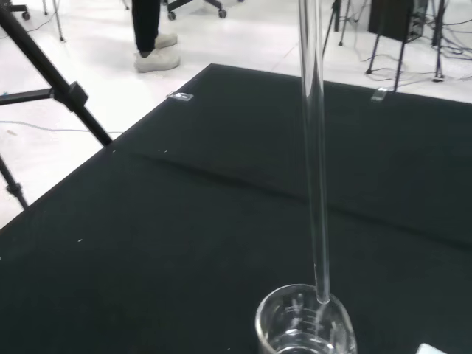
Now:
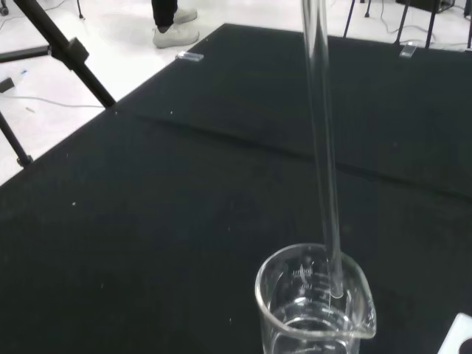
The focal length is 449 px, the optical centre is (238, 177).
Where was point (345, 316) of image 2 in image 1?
[330, 344]
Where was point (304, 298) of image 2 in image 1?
[295, 329]
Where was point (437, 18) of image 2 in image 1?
[407, 47]
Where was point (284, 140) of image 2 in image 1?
[270, 179]
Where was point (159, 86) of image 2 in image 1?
[153, 126]
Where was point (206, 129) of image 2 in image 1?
[199, 168]
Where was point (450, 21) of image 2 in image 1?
[419, 50]
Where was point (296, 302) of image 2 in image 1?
[288, 332]
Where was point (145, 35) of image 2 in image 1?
[127, 59]
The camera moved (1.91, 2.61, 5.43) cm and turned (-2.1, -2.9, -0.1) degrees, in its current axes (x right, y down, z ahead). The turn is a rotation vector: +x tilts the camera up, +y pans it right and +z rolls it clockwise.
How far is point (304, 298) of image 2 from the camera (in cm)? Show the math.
Same point in image 1: (295, 329)
Lens distortion: small
Corrected for the turn = (295, 329) rotated by (2.1, 2.9, 0.1) degrees = (317, 312)
Shift in y = 312 − 298 = 14 px
Pixels from centre = 312 − 177 = 135 px
Depth = (focal length × move down − pixels from centre × move ahead) ÷ shift = (449 × 2.61 − 135 × 5.43) ÷ 14 = (1171.89 − 733.05) ÷ 14 = 438.84 ÷ 14 = 31.3 cm
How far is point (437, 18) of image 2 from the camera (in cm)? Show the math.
Same point in image 1: (407, 47)
Lens distortion: small
Corrected for the turn = (407, 47) rotated by (2.1, 2.9, 0.1) degrees = (436, 26)
Shift in y = 26 − 18 = 8 px, too small to triangulate
Depth ≈ 247.9 cm
